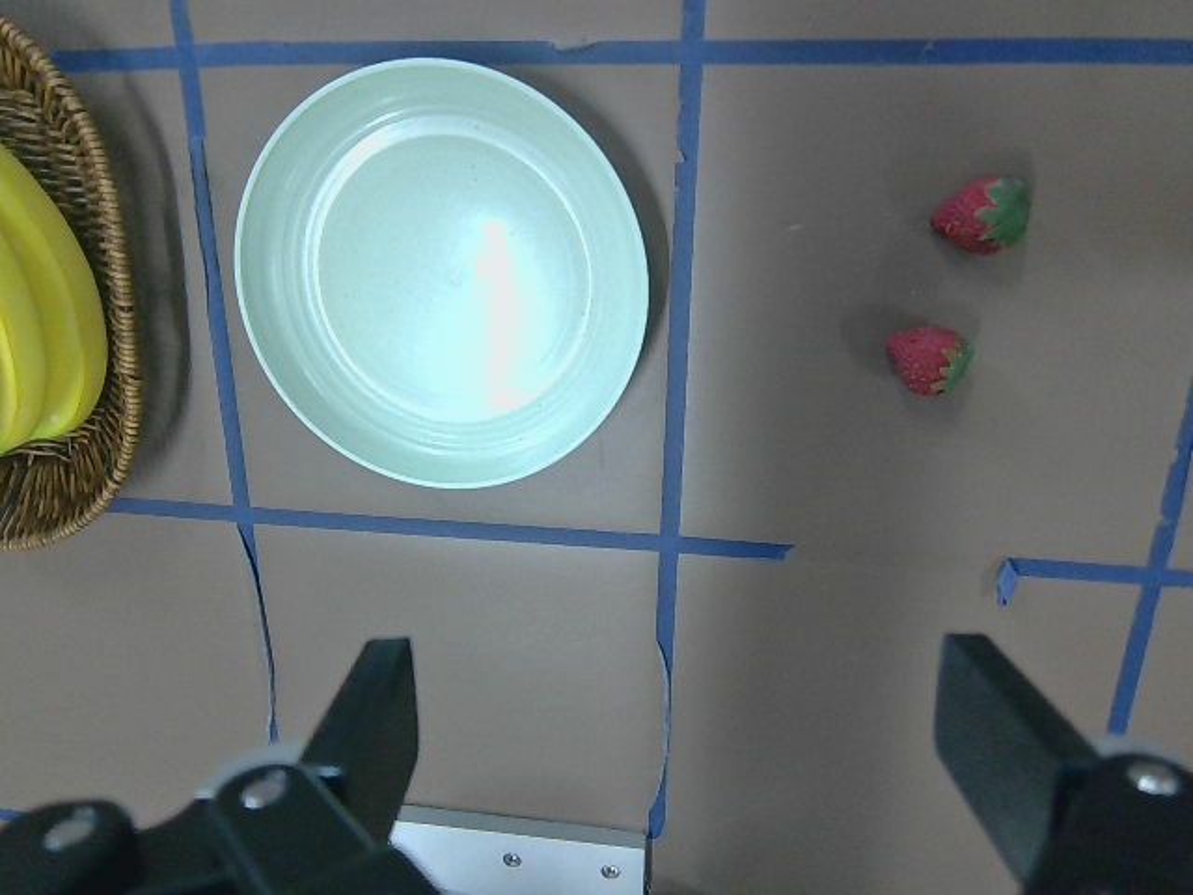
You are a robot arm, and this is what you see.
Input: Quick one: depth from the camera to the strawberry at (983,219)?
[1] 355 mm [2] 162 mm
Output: 1
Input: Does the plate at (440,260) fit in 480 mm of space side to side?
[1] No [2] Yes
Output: 2
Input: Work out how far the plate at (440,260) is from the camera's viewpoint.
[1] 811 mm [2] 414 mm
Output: 2
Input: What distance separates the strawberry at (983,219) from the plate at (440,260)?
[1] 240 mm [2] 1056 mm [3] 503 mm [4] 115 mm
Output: 1
